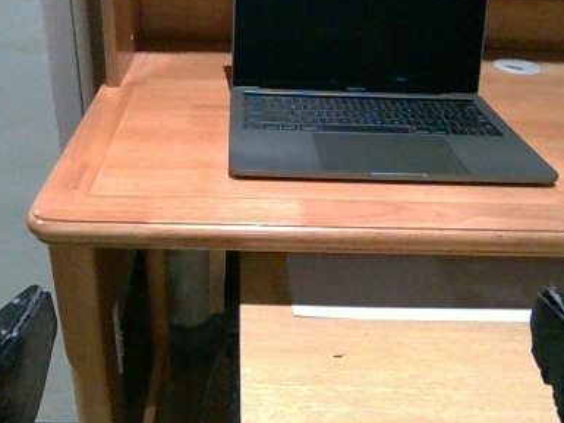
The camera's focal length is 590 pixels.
Query: Depth-wise, which is further back, the spot at (101, 157) or the spot at (245, 407)?
Result: the spot at (101, 157)
Query: Measured from the camera, is the spot at (293, 368) farther than the spot at (460, 179)? (yes/no)
Result: no
Query: Which one is more distant from the lens: the spot at (114, 122) or the spot at (172, 403)?
Result: the spot at (172, 403)
Query: Give the 3D distance separating the spot at (460, 179) and the spot at (101, 157). Answer in metres.
Result: 0.298 metres
Query: At what distance from the camera does the spot at (463, 157) appear (metres)?
Result: 0.517 metres
